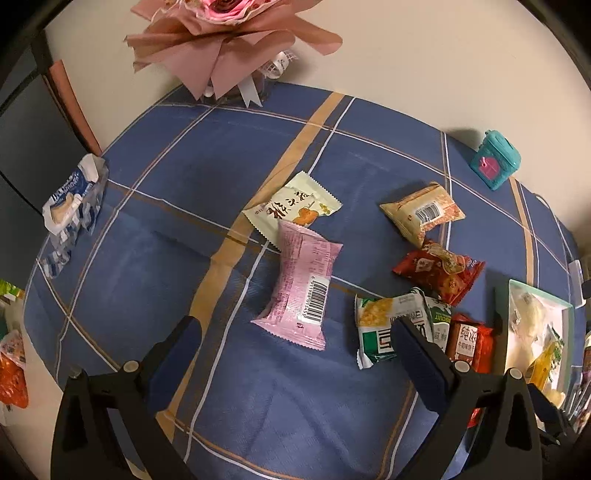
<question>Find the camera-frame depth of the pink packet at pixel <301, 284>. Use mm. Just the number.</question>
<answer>183</answer>
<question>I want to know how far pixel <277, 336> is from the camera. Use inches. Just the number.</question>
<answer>7.8</answer>
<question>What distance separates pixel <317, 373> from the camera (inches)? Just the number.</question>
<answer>7.3</answer>
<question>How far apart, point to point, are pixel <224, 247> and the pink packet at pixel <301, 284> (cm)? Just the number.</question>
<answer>9.9</answer>
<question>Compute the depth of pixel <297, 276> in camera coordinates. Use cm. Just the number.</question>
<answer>18.4</answer>
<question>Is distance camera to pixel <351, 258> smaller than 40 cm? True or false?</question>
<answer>true</answer>
